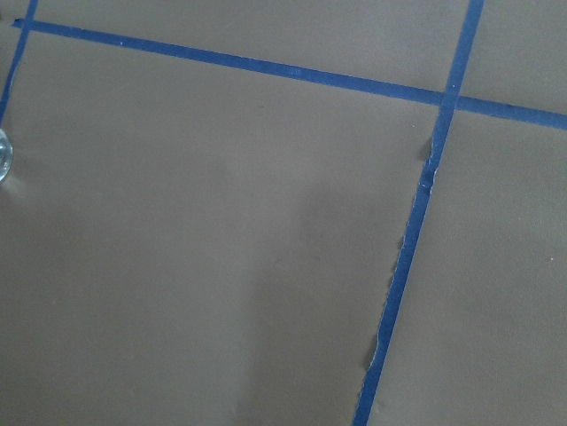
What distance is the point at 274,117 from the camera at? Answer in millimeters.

approximately 334mm

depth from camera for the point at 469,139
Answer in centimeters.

approximately 29.8cm

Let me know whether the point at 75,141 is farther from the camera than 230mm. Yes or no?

yes

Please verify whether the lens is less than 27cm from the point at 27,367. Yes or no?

no

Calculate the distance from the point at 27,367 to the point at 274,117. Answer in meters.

approximately 0.315m

